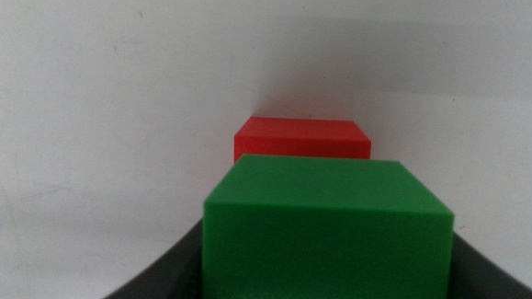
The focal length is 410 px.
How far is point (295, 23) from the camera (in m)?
0.184
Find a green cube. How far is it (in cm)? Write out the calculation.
Pixel: (329, 228)
Endpoints: (204, 226), (452, 226)
Span in the image = 452 − 204 = 248 px
Actual span ≈ 5.2 cm
Distance = focal length × actual span ÷ span in the image = 410 × 5.2 ÷ 248 = 8.6 cm
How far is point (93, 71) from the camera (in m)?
0.189
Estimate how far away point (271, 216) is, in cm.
8.4
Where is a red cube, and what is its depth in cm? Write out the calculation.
Pixel: (292, 137)
Endpoints: (234, 139), (366, 136)
Span in the image = √((366 − 234)² + (139 − 136)²) = 132 px
Actual span ≈ 5.1 cm
Distance = focal length × actual span ÷ span in the image = 410 × 5.1 ÷ 132 = 15.8 cm
